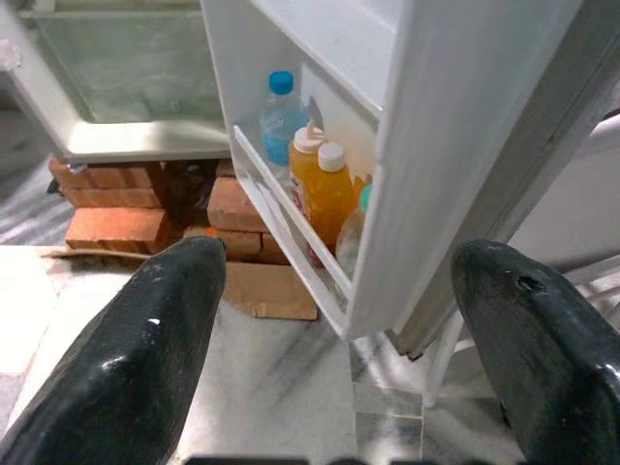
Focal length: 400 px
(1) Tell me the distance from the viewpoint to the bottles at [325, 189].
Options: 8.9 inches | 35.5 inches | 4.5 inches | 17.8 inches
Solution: 17.8 inches
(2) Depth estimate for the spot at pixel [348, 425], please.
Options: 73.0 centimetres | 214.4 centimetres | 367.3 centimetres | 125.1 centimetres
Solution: 73.0 centimetres
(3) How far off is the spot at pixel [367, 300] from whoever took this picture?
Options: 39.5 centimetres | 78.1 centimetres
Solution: 39.5 centimetres
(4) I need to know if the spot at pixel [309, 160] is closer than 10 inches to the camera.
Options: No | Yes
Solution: No
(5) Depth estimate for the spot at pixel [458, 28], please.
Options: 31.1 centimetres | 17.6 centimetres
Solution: 17.6 centimetres
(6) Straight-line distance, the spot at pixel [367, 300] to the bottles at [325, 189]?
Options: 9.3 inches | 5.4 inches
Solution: 5.4 inches
